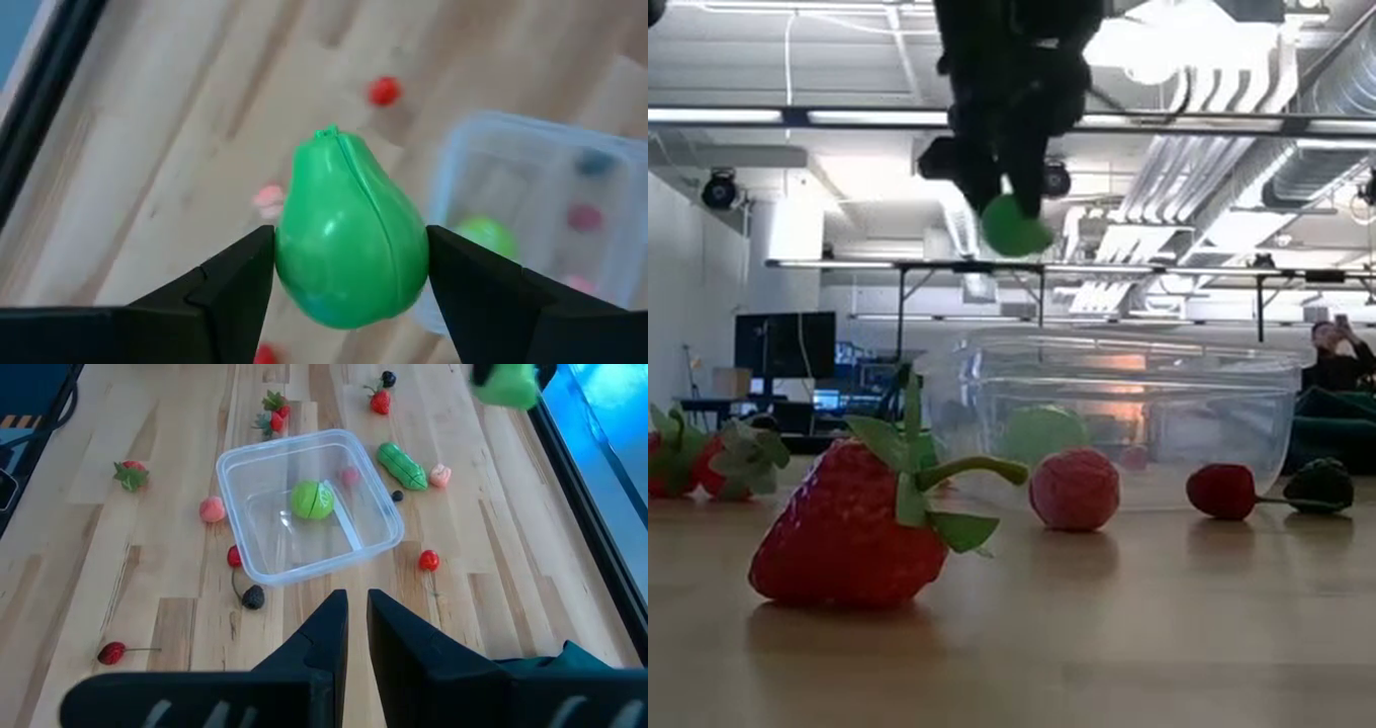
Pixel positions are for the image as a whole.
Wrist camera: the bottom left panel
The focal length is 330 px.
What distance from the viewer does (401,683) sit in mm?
71

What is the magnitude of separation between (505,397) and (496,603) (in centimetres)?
23.0

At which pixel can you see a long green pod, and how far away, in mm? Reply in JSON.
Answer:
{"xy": [404, 465], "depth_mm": 448}

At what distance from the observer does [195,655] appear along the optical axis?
0.33 meters

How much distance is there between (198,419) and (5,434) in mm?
244

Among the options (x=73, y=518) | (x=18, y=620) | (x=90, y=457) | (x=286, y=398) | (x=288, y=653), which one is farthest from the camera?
(x=286, y=398)

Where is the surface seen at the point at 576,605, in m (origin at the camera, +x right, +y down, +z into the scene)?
(0.308, 0.071, 0.401)

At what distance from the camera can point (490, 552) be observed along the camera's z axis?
16.61 inches

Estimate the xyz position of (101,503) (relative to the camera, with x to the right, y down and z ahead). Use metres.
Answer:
(-0.275, -0.054, 0.395)

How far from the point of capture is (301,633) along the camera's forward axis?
7.4 cm

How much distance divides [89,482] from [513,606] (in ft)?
1.78

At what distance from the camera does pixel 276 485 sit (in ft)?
1.41

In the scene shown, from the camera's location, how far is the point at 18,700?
11.78 inches

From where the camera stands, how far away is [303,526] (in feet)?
1.34

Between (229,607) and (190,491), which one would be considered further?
(190,491)

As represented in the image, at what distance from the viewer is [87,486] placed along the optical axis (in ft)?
1.32

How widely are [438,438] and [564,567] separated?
0.25 metres

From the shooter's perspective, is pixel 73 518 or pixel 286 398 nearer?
pixel 73 518
